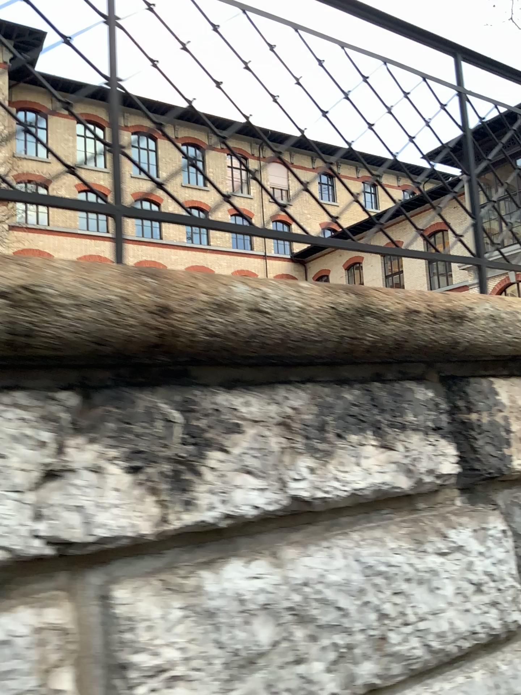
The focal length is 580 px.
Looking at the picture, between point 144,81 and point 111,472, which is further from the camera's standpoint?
point 144,81

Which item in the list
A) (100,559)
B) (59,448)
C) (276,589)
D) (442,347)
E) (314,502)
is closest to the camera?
(59,448)

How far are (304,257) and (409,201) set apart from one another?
1.73ft

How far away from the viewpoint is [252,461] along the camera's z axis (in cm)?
135

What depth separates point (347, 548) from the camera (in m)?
1.47

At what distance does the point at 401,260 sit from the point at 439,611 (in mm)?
1021

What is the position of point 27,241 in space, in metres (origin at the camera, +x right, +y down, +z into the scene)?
(-0.49, -0.21, 1.22)

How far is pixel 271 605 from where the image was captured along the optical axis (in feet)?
4.28

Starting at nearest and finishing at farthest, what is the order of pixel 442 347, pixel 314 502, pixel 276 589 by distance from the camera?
pixel 276 589
pixel 314 502
pixel 442 347

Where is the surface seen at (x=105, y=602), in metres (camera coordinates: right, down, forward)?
(-0.31, 0.53, 1.17)

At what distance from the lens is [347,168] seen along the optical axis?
181cm

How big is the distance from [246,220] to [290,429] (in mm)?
570

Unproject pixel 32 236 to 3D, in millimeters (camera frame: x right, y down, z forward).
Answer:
(-483, -221, 1229)

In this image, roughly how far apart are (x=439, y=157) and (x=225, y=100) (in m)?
0.84

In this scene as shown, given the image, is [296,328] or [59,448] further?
[296,328]

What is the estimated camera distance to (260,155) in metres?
1.63

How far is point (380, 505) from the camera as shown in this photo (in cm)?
165

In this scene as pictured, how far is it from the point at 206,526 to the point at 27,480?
434 mm

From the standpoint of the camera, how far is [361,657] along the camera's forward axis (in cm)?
142

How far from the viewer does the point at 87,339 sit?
1.13m

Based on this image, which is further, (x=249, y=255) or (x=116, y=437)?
(x=249, y=255)

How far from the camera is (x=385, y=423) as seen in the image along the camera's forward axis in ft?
5.25

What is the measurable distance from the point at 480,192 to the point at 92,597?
182cm
